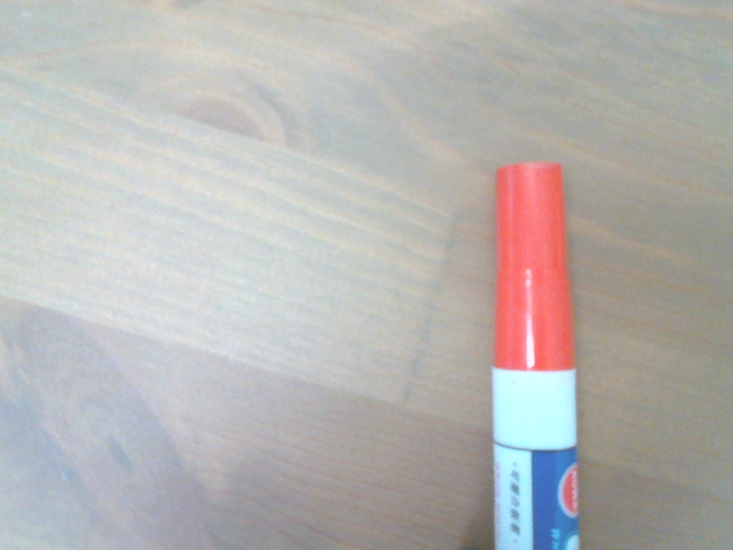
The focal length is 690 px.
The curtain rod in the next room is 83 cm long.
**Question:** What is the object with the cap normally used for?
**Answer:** It is a marker, normally used for writing or drawing.

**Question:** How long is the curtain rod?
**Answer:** The curtain rod is 83 cm long.

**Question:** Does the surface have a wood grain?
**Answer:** Yes, it does.

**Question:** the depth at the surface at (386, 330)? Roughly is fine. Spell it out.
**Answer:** fifteen centimetres

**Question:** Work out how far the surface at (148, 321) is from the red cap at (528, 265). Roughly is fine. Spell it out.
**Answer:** eight centimetres

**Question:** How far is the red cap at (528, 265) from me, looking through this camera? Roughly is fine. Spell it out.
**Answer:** fourteen centimetres

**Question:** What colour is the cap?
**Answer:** Orange-red.

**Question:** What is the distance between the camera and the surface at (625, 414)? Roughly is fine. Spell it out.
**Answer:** fifteen centimetres

